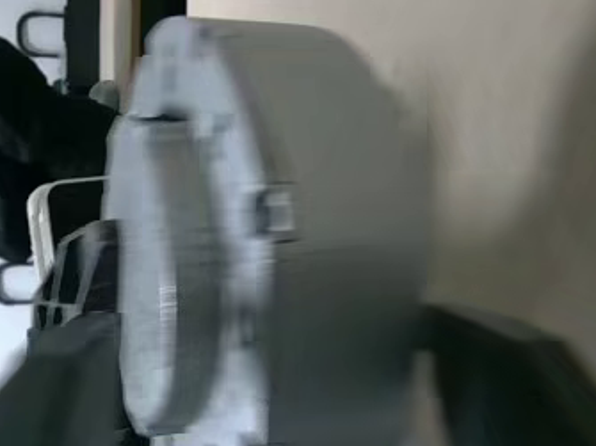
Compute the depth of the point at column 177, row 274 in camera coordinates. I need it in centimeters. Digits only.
9.8
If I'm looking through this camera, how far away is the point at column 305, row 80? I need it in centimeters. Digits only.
9.9
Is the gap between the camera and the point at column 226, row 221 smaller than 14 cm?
Yes.
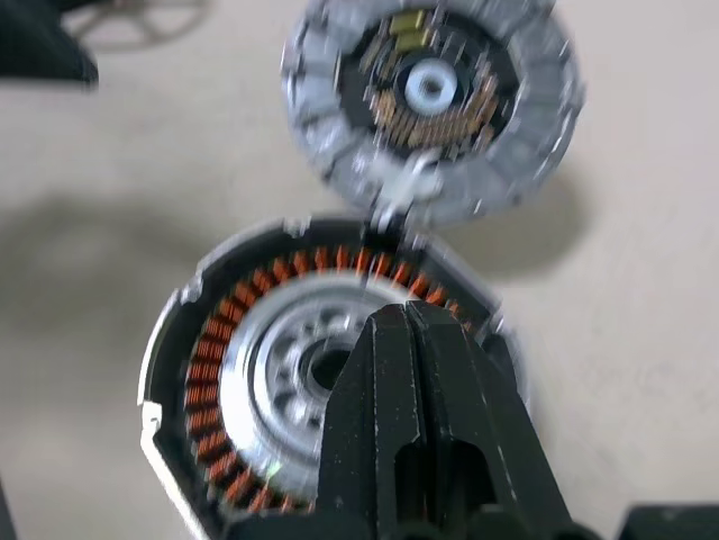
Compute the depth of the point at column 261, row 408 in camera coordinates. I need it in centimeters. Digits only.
11.1
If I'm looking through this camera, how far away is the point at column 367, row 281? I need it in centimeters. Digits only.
12.3
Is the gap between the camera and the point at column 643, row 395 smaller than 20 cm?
Yes.
